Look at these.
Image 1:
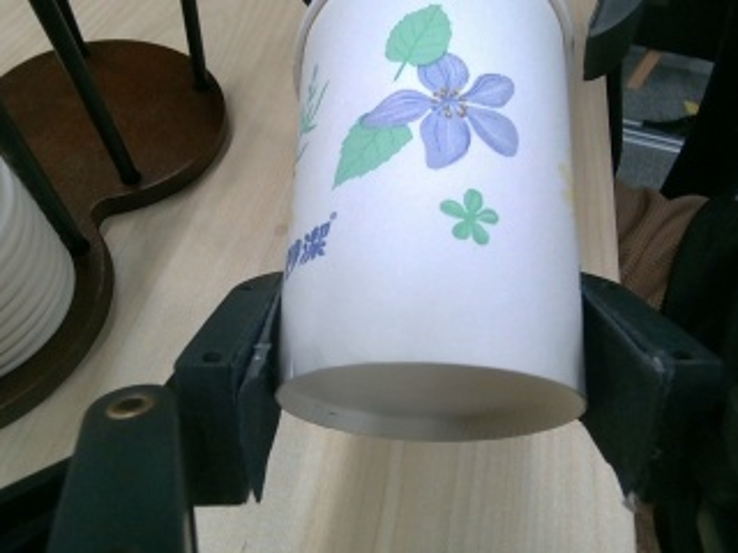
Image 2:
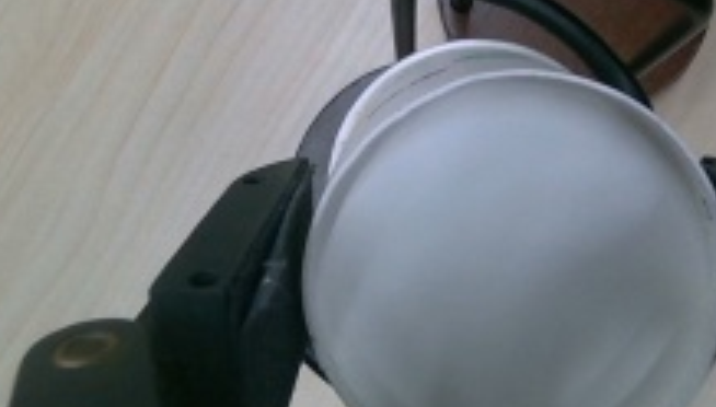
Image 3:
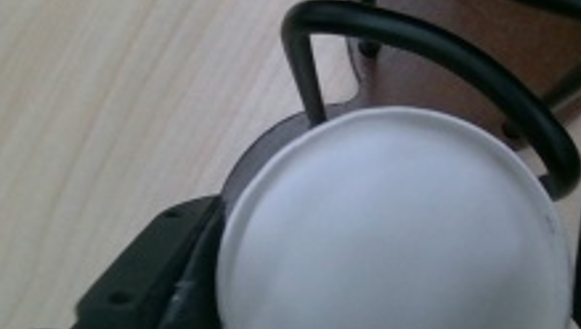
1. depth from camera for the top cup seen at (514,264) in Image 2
about 0.085 metres
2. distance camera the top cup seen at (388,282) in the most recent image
about 0.082 metres
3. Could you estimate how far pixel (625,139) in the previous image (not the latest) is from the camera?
about 0.082 metres
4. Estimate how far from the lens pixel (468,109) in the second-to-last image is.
about 0.083 metres
